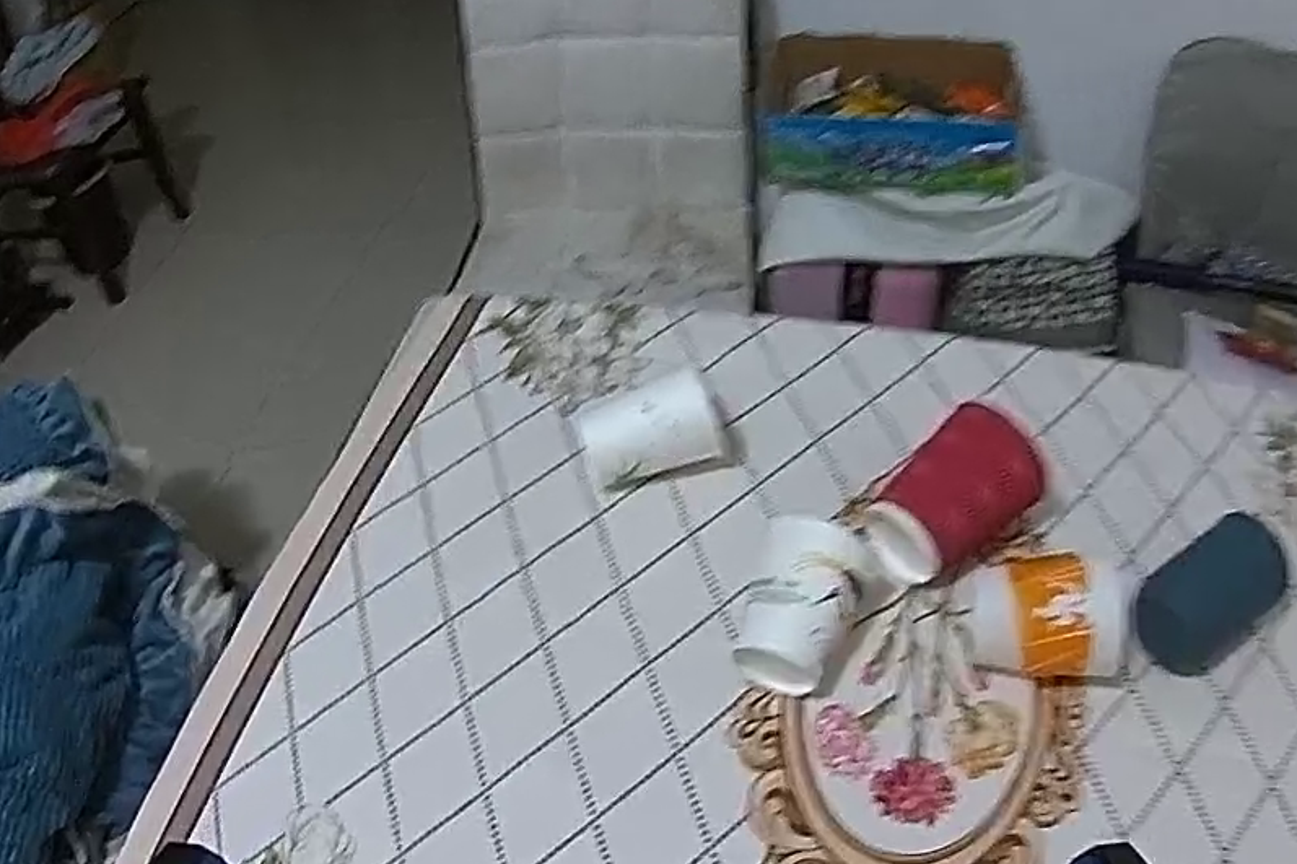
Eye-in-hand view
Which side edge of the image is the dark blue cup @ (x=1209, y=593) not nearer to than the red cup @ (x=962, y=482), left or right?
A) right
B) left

B

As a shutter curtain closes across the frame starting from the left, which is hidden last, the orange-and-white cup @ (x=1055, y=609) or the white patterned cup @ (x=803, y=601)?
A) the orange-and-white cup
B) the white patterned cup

A

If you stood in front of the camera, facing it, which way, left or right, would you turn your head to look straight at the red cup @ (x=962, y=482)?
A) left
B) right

A

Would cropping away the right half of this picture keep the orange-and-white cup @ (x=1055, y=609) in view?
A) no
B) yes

A

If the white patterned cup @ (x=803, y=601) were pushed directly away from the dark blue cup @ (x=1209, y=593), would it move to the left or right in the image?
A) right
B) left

B

